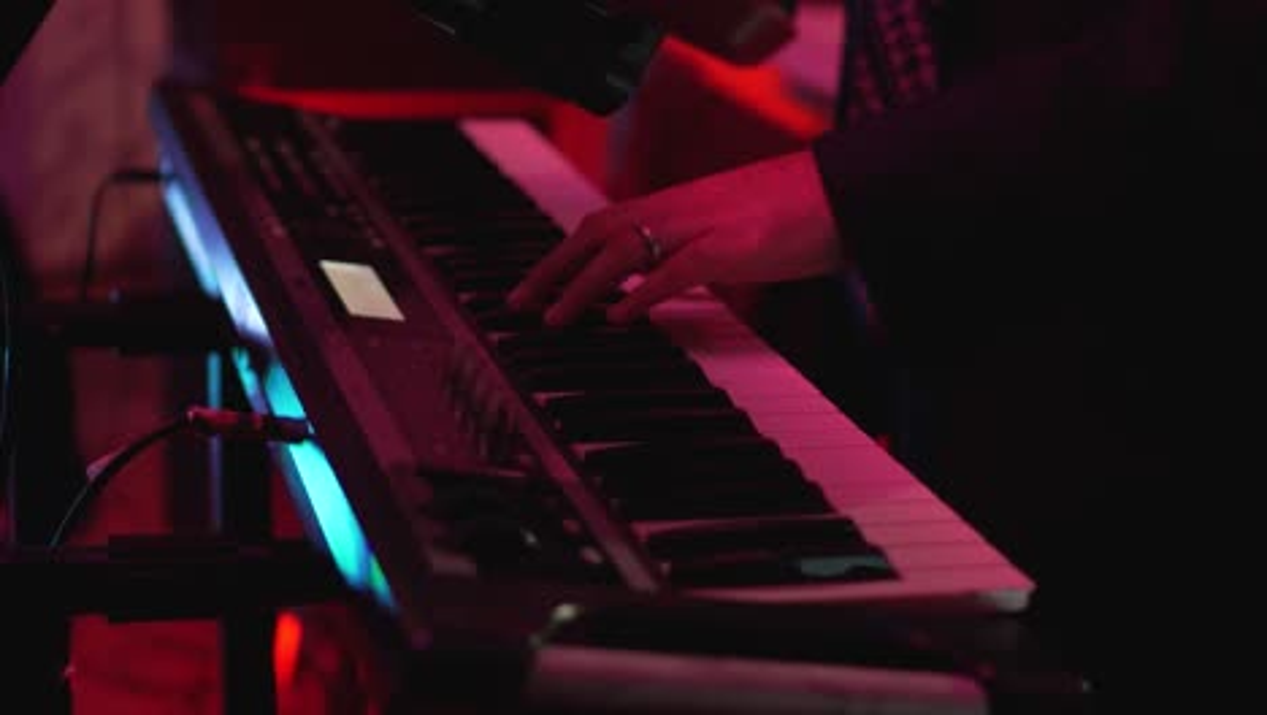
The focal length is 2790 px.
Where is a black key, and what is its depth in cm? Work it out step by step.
Position in the image: (767, 553)
Edge pixels: (648, 551), (886, 559)
Size in pixels = sqrt((886 - 648)^2 + (559 - 551)^2) = 238 px
Actual size ≈ 9.0 cm
Depth = focal length * actual size / size in pixels = 2790 * 9.0 / 238 = 105.5 cm
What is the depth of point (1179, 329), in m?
1.378
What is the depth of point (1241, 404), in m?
1.372
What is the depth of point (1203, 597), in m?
1.397
